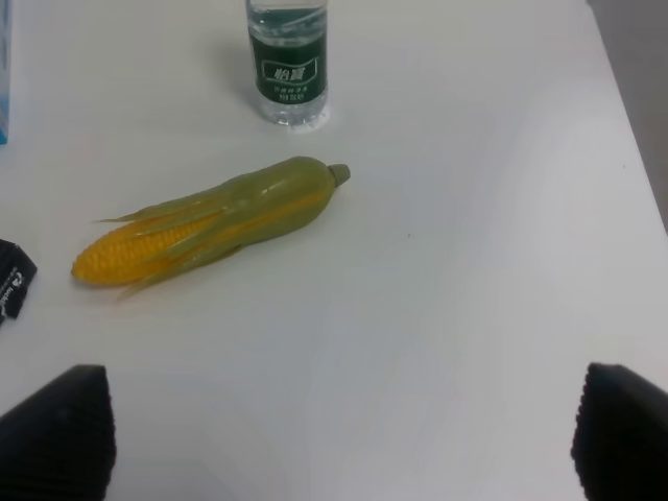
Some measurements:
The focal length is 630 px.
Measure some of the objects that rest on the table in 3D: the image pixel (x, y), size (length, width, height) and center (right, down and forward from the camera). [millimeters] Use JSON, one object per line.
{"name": "yellow corn cob", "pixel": [121, 257], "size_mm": [89, 29, 38], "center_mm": [-124, 6, 427]}

